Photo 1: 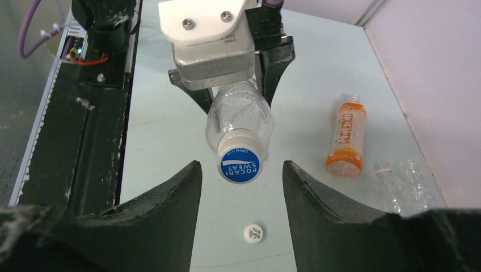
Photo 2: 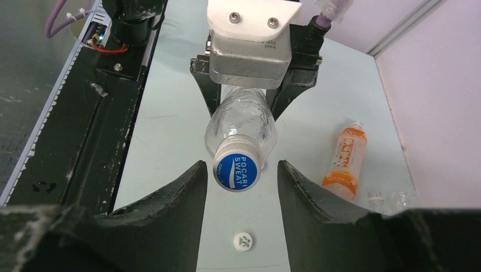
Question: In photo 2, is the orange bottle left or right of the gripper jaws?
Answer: right

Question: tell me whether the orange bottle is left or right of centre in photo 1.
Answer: right

